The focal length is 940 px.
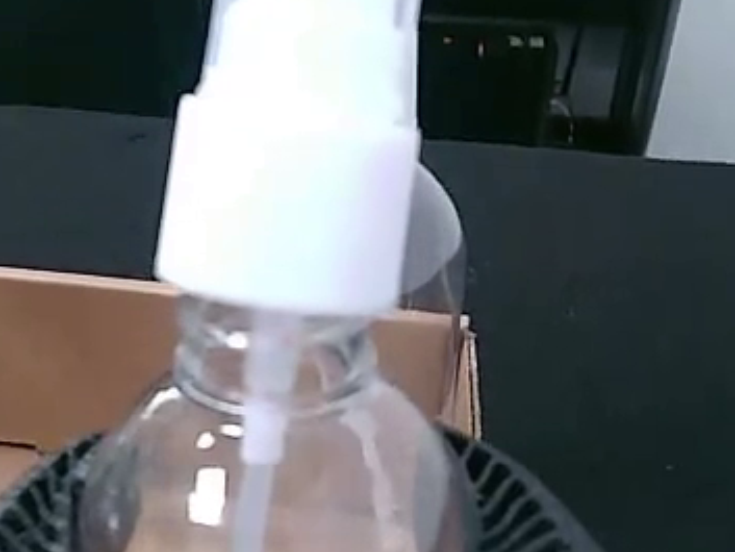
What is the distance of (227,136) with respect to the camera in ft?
0.309

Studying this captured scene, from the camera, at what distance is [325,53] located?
3.72 inches

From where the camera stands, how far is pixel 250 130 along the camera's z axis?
9.4 centimetres

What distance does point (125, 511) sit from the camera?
10.5 cm

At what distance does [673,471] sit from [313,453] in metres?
0.150

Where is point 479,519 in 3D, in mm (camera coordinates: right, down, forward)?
(12, 27, 106)

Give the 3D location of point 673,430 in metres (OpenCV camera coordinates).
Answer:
(0.075, 0.038, 0.240)

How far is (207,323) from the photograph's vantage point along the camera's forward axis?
0.328ft

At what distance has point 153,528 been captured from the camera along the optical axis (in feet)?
0.341

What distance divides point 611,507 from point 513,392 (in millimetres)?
40

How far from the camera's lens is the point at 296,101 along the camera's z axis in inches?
3.70

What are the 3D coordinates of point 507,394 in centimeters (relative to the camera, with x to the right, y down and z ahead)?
(3.6, 3.1, 24.8)

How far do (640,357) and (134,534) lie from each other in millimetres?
185

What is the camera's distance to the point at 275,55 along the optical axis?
9.4cm

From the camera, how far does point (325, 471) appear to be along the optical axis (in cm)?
10.4
